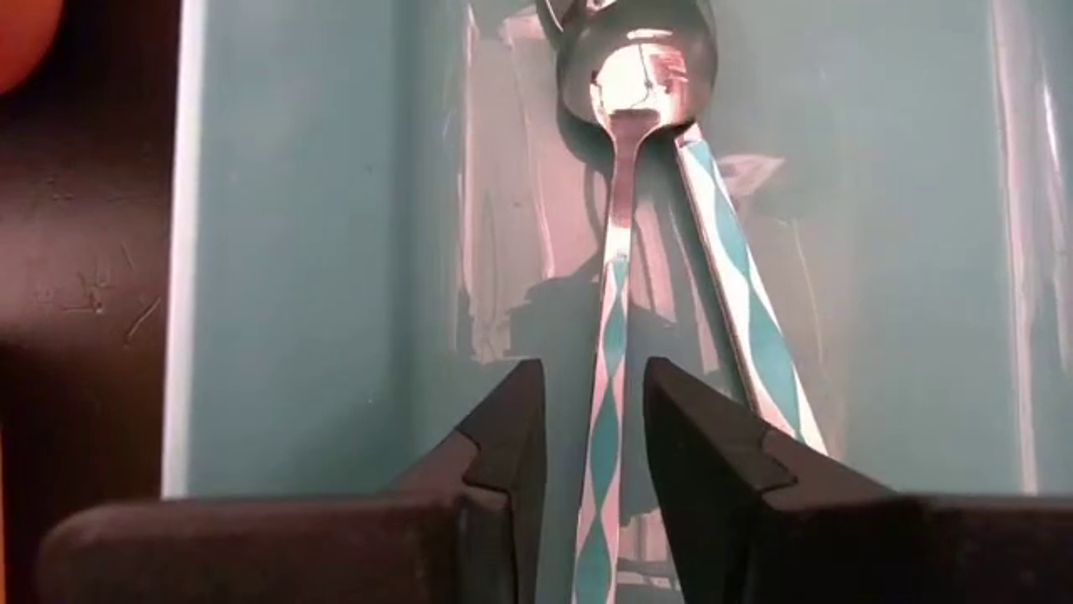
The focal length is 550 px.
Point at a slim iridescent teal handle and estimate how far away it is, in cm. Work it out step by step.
Location: (761, 351)
Edge pixels: (720, 304), (764, 287)
Size in pixels = sqrt((764 - 720)^2 + (304 - 287)^2) = 47 px
Actual size ≈ 1.1 cm
Distance from the camera = focal length * actual size / size in pixels = 550 * 1.1 / 47 = 12.9 cm
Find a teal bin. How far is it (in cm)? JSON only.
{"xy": [835, 128], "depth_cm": 13.7}
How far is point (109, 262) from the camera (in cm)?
14.6
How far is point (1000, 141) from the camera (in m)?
0.135
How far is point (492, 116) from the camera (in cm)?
13.9
